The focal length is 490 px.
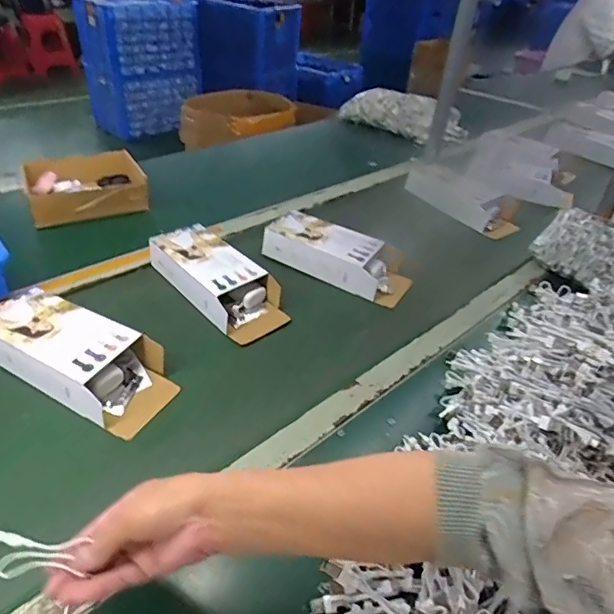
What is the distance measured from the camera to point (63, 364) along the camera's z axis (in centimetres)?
56.7

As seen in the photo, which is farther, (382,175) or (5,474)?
(382,175)

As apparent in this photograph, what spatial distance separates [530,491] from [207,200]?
1.14 metres

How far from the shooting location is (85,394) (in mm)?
559

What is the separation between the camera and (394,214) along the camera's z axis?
43.13 inches

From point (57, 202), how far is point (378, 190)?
2.159ft

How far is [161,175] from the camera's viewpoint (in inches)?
50.16

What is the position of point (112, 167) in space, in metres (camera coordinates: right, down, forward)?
(-0.405, -0.290, 1.022)

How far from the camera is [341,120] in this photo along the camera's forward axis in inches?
60.14

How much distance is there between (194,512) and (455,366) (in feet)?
1.31

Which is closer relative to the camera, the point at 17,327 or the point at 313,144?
the point at 17,327

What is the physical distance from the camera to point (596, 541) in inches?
10.50

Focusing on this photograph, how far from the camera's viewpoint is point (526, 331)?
2.041 ft

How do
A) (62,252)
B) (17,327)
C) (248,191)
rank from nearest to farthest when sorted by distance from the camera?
(17,327)
(62,252)
(248,191)

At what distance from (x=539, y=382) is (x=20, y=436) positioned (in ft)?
1.98

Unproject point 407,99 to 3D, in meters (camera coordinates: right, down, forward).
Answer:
(0.279, -0.575, 1.362)

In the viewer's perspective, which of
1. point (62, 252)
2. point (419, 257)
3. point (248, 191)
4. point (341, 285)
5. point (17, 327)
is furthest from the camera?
point (248, 191)

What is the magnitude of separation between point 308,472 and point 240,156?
1.06m

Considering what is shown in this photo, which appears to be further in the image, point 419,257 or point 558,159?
point 558,159

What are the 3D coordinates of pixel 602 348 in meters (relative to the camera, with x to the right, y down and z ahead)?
(0.330, 0.046, 0.547)

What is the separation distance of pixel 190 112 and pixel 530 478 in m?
2.44

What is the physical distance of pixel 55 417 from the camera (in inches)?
23.23

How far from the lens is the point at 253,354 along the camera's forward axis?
87.5 cm
